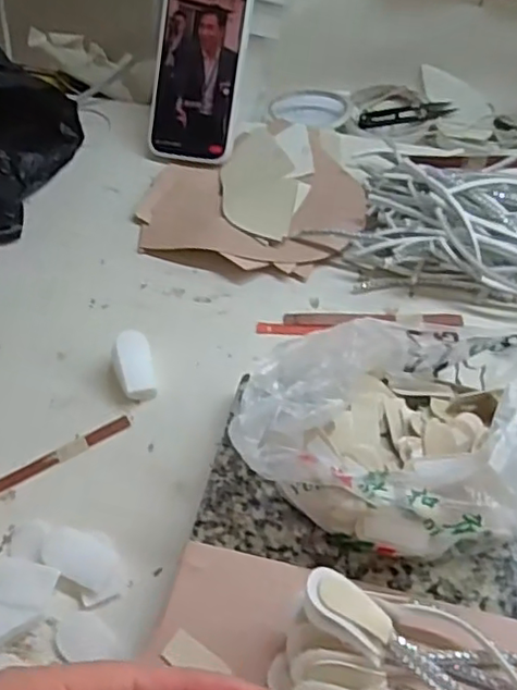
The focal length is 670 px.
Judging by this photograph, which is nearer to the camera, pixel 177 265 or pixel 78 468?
pixel 78 468

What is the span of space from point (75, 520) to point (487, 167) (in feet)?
1.455

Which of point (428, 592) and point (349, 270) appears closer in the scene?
point (428, 592)

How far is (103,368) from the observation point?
48.0 cm

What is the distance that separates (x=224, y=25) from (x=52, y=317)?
304mm

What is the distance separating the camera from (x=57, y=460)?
1.426ft

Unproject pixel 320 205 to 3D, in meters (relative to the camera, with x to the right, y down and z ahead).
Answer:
(0.052, -0.117, 0.561)

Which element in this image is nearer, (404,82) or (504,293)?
(504,293)

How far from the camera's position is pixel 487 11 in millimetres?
656

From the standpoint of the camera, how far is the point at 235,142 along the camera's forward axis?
24.70 inches

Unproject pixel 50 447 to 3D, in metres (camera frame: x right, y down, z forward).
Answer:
(-0.137, 0.068, 0.441)

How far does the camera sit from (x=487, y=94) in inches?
27.26

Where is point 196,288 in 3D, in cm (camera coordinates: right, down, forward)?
(-4.9, -4.4, 52.8)

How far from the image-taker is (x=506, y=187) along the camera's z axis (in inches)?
21.53

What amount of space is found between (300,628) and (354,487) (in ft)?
0.240

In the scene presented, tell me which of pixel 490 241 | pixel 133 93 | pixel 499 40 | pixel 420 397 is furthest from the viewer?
pixel 133 93

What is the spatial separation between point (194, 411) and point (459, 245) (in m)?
0.230

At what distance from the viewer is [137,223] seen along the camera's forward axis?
1.883 ft

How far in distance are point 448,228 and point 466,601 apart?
0.879 ft

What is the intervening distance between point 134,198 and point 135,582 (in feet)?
1.121

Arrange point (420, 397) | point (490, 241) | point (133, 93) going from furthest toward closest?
point (133, 93)
point (490, 241)
point (420, 397)

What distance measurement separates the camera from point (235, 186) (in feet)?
1.948

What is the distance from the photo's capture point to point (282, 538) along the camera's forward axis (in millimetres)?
375
